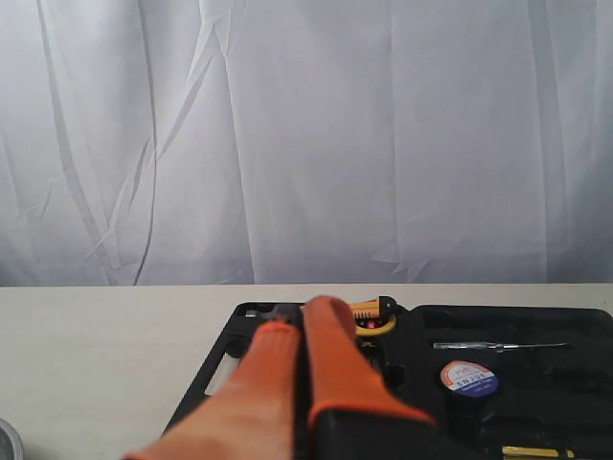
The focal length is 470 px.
<question>how far away is the spot at pixel (29, 34) from the open case at (206, 383)
Report lengths in millimetres. Use a full sentence.</question>
<answer>A string stretched from the open case at (206, 383) to the spot at pixel (29, 34) would measure 651 mm.</answer>
<question>Which is farther away in this picture, the spot at pixel (121, 295) or the open case at (206, 383)? Use a full sentence.</question>
<answer>Of the pair the spot at pixel (121, 295) and the open case at (206, 383), the one farther out is the spot at pixel (121, 295).</answer>
<question>Ranking the spot at pixel (239, 315) and the spot at pixel (418, 387) by distance from the camera, which comes out farther? Use a full sentence.</question>
<answer>Depth comparison of the spot at pixel (239, 315) and the spot at pixel (418, 387): the farther is the spot at pixel (239, 315).</answer>
<question>what is distance of the spot at pixel (574, 49) to the camera
Report lengths in millimetres. Use a full sentence.</question>
<answer>The camera is separated from the spot at pixel (574, 49) by 628 mm.</answer>
<question>Need depth of the spot at pixel (40, 49) from the camera. Report lengths in millimetres. Use a full sentence.</question>
<answer>Seen from the camera, the spot at pixel (40, 49) lies at a depth of 782 mm.</answer>
<question>How much farther into the scene does the spot at pixel (29, 34) lie than the spot at pixel (122, 380)? Report lengths in millimetres. Use a full sentence.</question>
<answer>With the spot at pixel (122, 380) set to zero depth, the spot at pixel (29, 34) sits at 269 mm.</answer>
